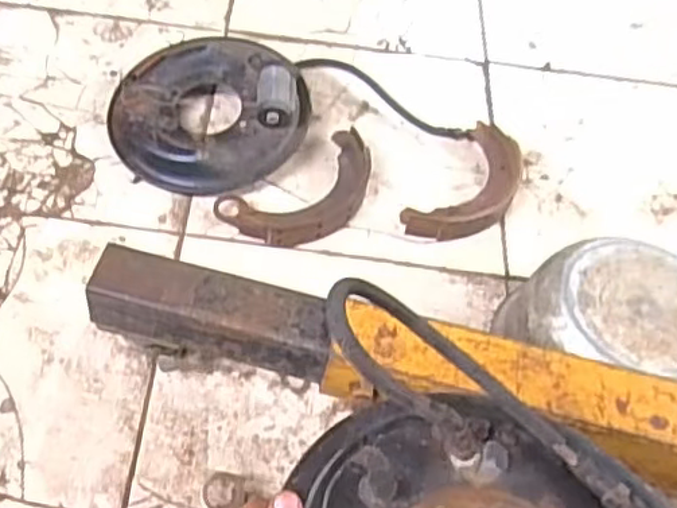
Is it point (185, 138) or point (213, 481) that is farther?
point (185, 138)

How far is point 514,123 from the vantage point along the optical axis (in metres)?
1.147

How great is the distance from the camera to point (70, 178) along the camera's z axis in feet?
3.206

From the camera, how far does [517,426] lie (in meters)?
0.539

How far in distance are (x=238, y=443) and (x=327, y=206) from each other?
0.321m

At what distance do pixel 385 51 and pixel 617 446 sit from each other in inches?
27.94

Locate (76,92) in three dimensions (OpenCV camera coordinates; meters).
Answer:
(-0.374, -0.230, 1.059)

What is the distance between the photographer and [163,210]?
96.7 cm

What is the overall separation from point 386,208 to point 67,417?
0.473 meters

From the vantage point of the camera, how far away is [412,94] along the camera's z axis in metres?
1.155

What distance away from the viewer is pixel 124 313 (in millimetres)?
721

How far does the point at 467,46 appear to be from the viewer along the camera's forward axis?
4.066 feet

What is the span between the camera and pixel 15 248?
2.969 ft

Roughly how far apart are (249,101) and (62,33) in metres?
0.344

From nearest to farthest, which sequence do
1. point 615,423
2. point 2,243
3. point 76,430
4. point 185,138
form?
point 615,423
point 76,430
point 2,243
point 185,138

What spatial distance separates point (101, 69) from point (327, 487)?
81.2 centimetres

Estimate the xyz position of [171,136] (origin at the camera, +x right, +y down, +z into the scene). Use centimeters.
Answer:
(-22.2, -15.4, 99.9)

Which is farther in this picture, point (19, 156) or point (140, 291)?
point (19, 156)

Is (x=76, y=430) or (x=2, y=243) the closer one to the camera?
(x=76, y=430)

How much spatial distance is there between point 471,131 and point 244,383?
49.6 centimetres

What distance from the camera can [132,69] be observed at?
1058mm

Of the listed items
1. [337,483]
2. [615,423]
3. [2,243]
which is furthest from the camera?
[2,243]

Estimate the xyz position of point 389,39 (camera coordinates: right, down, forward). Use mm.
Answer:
(73, -331, 1224)
